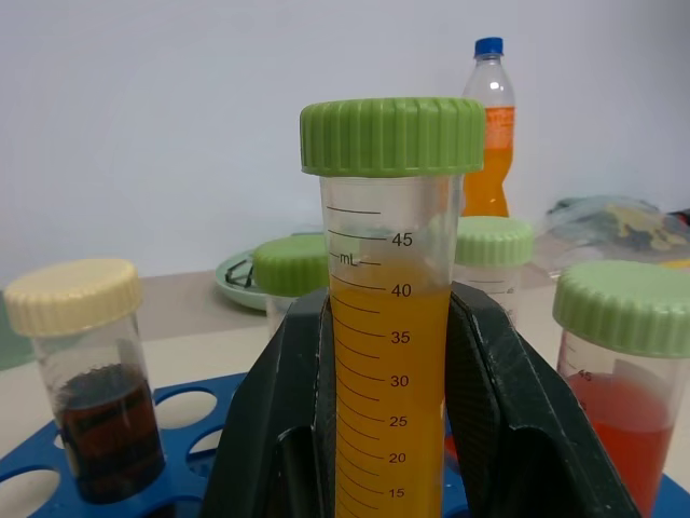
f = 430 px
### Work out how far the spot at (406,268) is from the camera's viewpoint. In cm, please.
7.9 centimetres

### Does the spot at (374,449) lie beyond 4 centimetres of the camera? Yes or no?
Yes

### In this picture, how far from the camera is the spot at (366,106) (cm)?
7.0 centimetres

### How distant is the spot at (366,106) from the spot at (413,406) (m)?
0.059 metres

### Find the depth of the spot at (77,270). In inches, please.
5.4 inches

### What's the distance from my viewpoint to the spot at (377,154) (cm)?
7.1 centimetres

